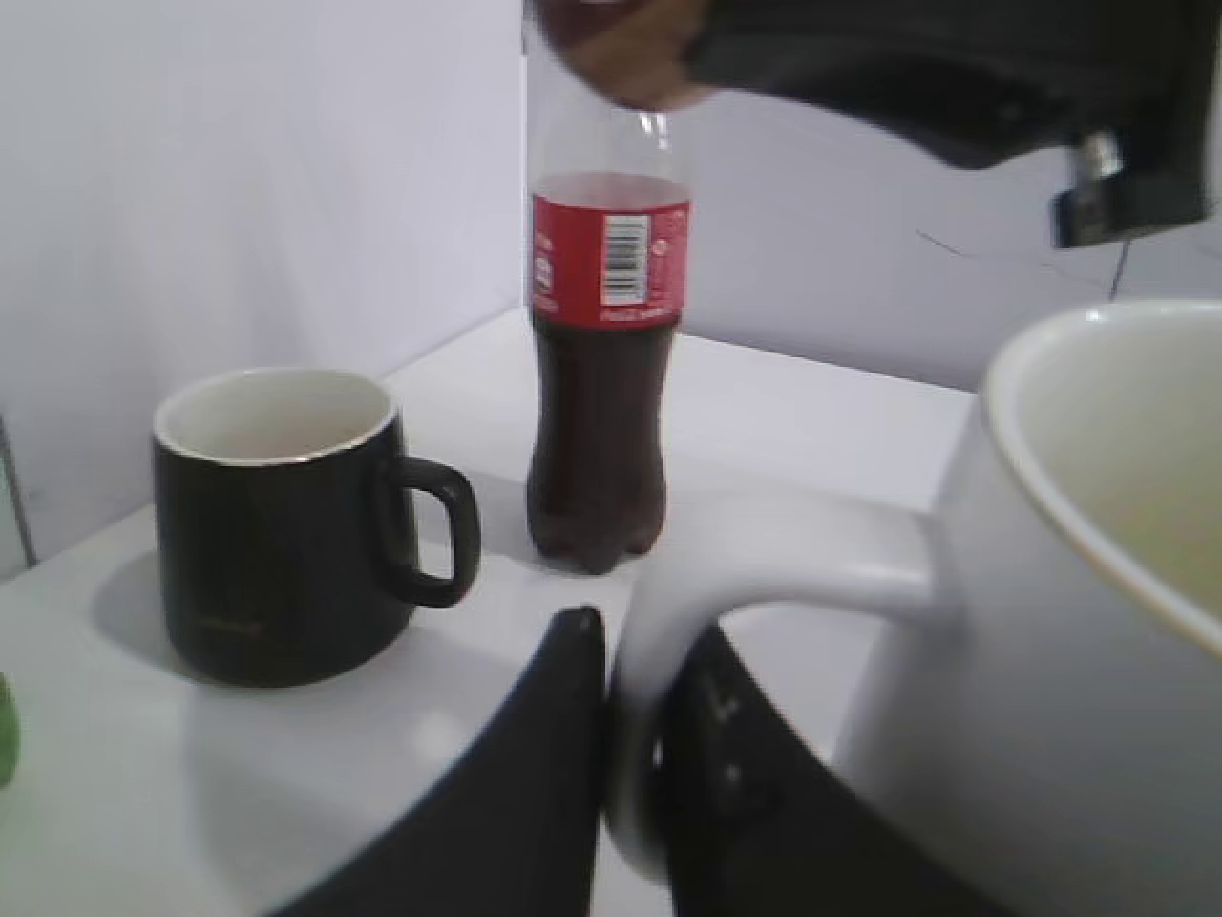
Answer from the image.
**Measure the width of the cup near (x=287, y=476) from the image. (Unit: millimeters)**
Just about 105 millimeters.

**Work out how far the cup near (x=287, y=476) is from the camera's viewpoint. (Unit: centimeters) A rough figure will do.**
The camera is 30 centimeters from the cup near (x=287, y=476).

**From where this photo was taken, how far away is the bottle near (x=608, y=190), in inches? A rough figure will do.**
14 inches or so.

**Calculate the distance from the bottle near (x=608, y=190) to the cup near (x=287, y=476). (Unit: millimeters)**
Roughly 151 millimeters in a straight line.

